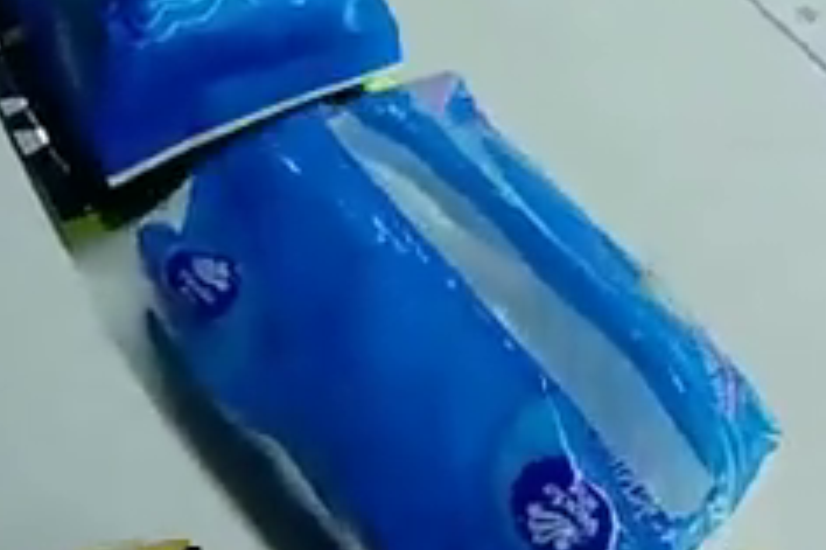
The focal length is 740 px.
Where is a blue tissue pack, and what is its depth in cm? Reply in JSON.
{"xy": [390, 296], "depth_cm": 13.5}
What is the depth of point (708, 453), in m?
0.13
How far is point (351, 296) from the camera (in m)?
0.14
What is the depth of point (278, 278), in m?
0.14
